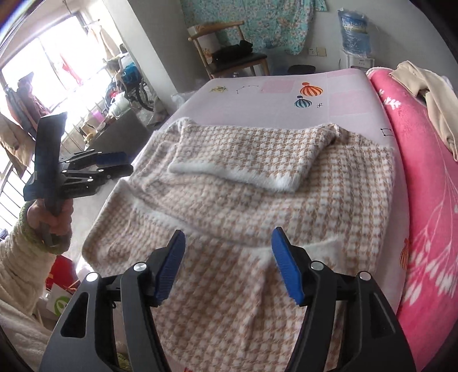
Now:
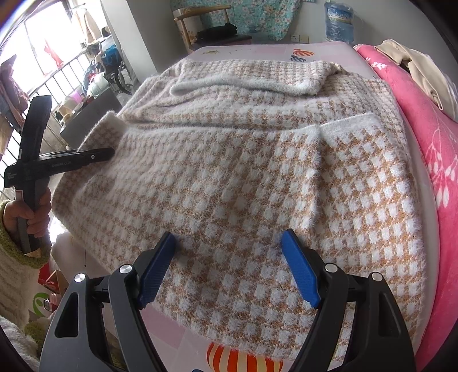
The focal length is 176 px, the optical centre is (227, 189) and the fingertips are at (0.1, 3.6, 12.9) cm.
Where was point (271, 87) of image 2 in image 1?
[251, 183]
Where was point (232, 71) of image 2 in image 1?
[222, 150]
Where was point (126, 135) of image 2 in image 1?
[135, 208]
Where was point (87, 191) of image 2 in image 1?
[110, 254]
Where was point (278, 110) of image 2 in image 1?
[245, 224]
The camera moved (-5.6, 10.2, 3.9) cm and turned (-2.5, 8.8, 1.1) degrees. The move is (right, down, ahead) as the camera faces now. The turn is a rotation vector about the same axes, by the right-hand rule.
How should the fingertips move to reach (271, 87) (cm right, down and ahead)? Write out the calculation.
Same point in image 1: (251, 183)
Lens distortion: too large to triangulate
Depth by eye ≈ 18.0 cm
Right of the camera ≈ 5.3 cm
Down from the camera ≈ -12.2 cm
Offset = (right, down, depth) − fingertips = (5.3, -12.2, 18.0) − (0.1, 3.6, 12.9) = (5.2, -15.8, 5.1) cm
Would closing now pinch that exact spot? no
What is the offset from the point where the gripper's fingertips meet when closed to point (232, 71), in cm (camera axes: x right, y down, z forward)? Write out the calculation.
Same point in image 1: (222, 150)
Lens distortion: too large to triangulate
Depth by eye ≈ 21.4 cm
Right of the camera ≈ 0.8 cm
Down from the camera ≈ -17.1 cm
Offset = (right, down, depth) − fingertips = (0.8, -17.1, 21.4) − (0.1, 3.6, 12.9) = (0.7, -20.7, 8.5) cm
Would closing now pinch that exact spot? no
